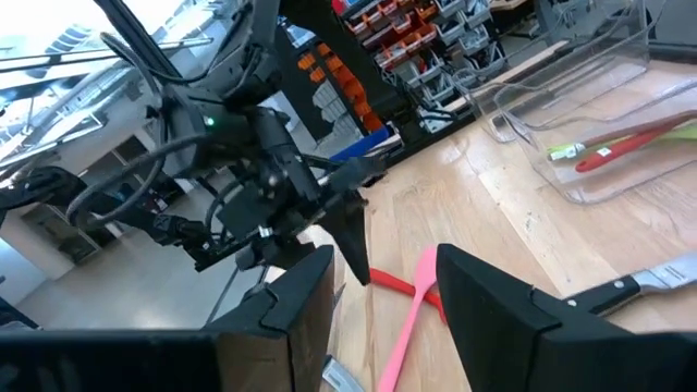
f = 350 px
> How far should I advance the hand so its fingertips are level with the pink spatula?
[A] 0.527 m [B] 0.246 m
[B]
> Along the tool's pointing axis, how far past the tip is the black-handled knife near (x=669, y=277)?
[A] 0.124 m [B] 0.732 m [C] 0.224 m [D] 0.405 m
[A]
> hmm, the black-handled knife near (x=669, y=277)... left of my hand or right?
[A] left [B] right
[B]
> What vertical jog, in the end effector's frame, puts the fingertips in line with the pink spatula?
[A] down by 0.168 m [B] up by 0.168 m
[A]
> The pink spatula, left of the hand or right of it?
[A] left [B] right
[B]
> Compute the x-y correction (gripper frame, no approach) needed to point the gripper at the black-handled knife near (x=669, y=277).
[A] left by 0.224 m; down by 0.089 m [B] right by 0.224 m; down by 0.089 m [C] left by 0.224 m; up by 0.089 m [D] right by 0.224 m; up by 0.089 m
[B]
